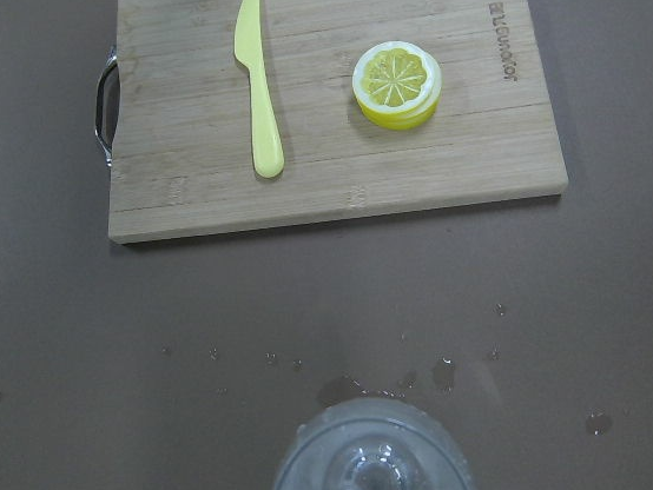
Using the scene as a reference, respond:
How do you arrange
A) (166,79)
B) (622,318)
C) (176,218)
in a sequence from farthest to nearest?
1. (166,79)
2. (176,218)
3. (622,318)

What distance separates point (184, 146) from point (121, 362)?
6.56 inches

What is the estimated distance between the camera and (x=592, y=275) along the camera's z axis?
0.369 m

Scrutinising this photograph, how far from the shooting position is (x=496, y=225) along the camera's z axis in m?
0.386

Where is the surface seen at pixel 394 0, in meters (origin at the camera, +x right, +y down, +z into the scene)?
(0.053, -0.192, 0.434)

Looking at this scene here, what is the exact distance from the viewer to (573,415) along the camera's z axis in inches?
13.54

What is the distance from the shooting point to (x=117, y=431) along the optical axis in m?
0.373

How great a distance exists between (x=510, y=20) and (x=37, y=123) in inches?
15.40

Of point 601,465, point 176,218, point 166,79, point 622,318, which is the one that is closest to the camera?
point 601,465

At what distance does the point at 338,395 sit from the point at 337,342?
0.035 m

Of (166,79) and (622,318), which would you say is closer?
(622,318)

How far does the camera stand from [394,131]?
399mm

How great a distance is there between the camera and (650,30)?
16.48 inches

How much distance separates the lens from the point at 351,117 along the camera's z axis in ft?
1.333

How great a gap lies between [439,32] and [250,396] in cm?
30.3

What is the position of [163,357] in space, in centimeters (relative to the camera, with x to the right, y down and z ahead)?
(-11.7, 8.0, 38.5)

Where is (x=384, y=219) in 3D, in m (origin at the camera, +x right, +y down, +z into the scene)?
(0.042, -0.018, 0.397)

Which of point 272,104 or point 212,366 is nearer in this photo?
point 212,366

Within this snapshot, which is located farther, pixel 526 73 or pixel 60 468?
pixel 526 73

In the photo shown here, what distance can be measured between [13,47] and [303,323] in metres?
0.367

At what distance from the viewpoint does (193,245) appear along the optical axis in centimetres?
40.8

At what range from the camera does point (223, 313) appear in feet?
1.277

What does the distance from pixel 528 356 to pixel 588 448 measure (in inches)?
2.52
